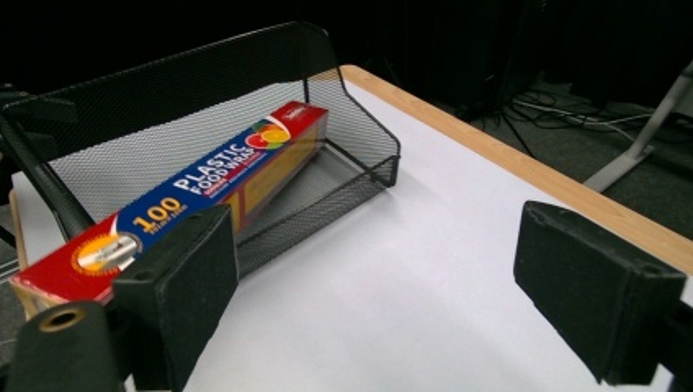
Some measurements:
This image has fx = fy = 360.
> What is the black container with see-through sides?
It is a black wire mesh tray.
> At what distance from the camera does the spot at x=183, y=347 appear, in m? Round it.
Around 0.07 m.
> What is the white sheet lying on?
The white sheet is lying on a table with a wooden edge.
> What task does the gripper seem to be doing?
Handling a box of plastic food wrap at a mesh tray
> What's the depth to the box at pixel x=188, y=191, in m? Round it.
Around 0.28 m.
